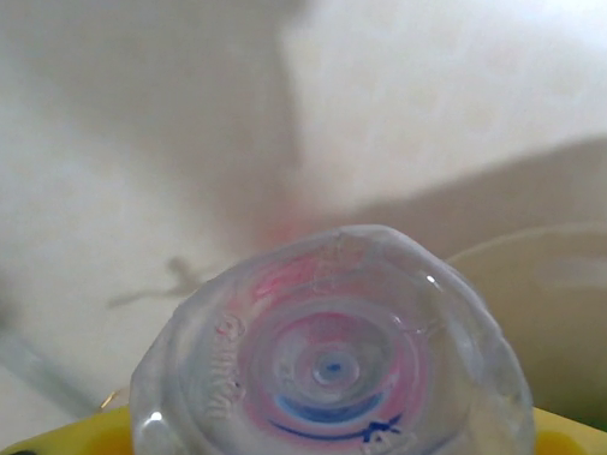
[request] Out of the spot at pixel [492, 66] and the spot at pixel [462, 241], which one is the farther away?
[reply] spot at pixel [462, 241]
[request] Out of the spot at pixel [571, 399] and the spot at pixel [438, 11], which one is the farther away?
[reply] spot at pixel [571, 399]
[request] Out of the spot at pixel [230, 101] and the spot at pixel [515, 34], which one is the farther away?
[reply] spot at pixel [230, 101]
[request] I'm checking: the spot at pixel [495, 115] further than 200 mm from the camera?
[reply] yes
[request] Give an estimate of the distance between the spot at pixel [438, 11] and the spot at pixel [515, 34]. (in millimetres) Just the number.
[reply] 56
